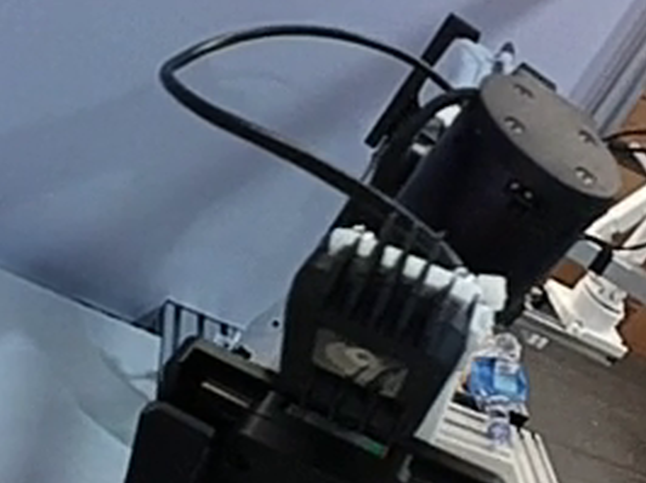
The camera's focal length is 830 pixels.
the spot at 229,435 distance from viewpoint = 20.8 cm
the spot at 193,355 distance from viewpoint = 22.1 cm
the spot at 571,406 distance from viewpoint = 323.5 cm
the spot at 312,132 distance from viewpoint = 82.4 cm
the spot at 450,64 distance from viewpoint = 49.4 cm
